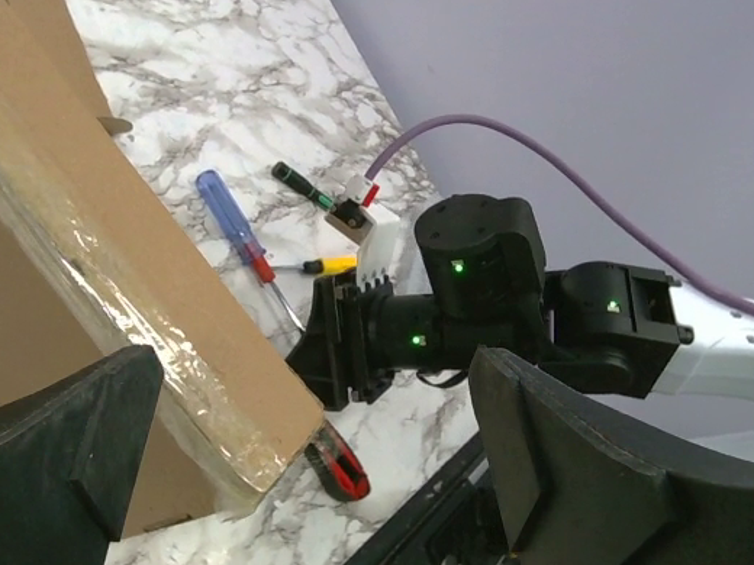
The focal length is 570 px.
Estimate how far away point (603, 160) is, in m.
0.726
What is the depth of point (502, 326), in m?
0.370
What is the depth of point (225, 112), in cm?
61.4
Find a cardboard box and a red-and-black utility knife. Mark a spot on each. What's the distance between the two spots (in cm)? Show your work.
Cardboard box: pixel (21, 238), depth ≈ 24.0 cm
Red-and-black utility knife: pixel (337, 465), depth ≈ 48.9 cm
Gap in the image plane ≈ 21.9 cm
Depth gap = 48.9 - 24.0 = 24.9 cm
Total distance = √(gap in the image plane² + depth gap²) = √(21.9² + 24.9²) = 33.2 cm
